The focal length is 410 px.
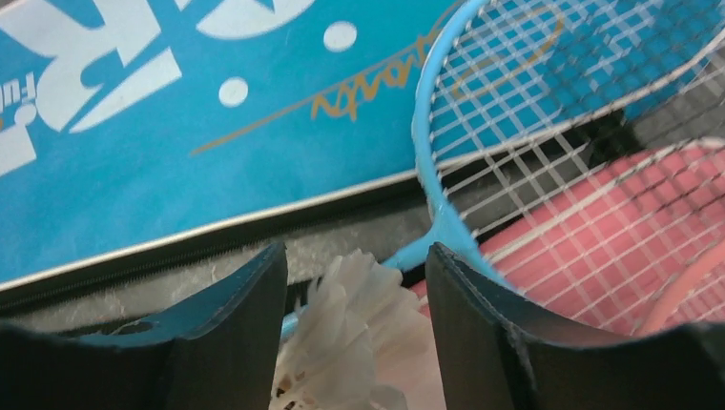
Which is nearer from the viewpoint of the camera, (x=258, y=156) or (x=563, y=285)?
(x=563, y=285)

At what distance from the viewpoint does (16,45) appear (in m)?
0.234

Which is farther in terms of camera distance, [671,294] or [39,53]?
[39,53]

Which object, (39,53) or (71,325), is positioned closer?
(71,325)

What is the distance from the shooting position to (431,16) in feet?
0.680

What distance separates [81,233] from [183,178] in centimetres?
5.6

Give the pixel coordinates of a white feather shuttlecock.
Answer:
(362, 346)

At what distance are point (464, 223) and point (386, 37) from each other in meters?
0.104

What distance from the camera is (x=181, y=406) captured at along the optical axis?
62 mm

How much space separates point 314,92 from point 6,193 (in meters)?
0.167

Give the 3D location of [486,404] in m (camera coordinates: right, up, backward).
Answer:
(0.023, -0.038, -0.078)

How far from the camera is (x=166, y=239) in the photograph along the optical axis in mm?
192

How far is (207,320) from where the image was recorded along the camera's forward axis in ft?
0.257

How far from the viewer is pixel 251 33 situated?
0.220 m

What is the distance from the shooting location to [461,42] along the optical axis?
193 millimetres

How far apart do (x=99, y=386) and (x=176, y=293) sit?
0.539ft

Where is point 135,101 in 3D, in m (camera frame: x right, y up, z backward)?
(-0.120, 0.055, -0.216)

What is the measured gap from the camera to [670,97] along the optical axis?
178mm
